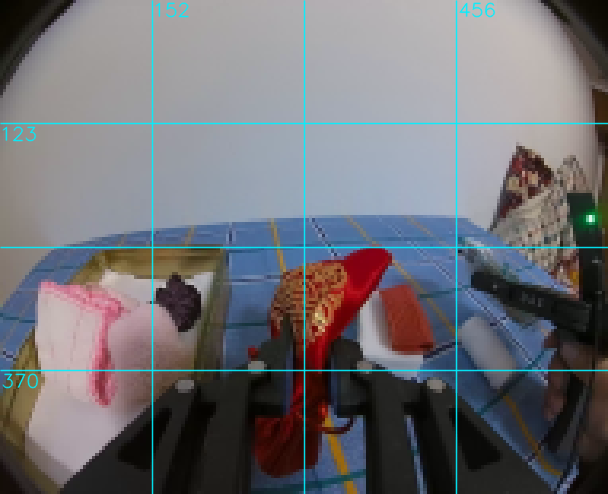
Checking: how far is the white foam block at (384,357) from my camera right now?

roughly 15.0 cm

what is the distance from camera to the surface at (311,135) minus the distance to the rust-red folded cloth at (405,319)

roughly 21.3 cm

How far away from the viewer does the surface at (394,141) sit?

roughly 41.4 cm

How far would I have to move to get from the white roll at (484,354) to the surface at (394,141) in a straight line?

roughly 41.5 cm

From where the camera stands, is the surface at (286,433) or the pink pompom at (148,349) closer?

the surface at (286,433)

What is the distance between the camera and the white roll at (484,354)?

roughly 14.7 cm

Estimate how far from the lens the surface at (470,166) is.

roughly 46.5 cm

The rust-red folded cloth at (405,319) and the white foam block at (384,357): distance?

roughly 3.8 cm

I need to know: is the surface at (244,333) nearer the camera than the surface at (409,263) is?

yes

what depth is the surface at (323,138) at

roughly 39.2 cm

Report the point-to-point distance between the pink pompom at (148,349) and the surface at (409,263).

roughly 33.0 cm

